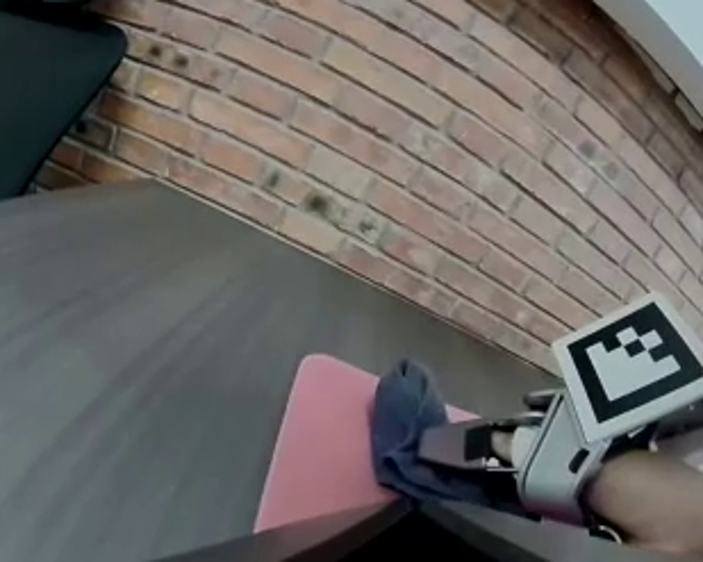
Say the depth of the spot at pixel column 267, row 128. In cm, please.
59.3
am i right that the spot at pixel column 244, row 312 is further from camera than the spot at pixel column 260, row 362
Yes.
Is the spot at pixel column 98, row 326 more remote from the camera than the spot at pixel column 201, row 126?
No.
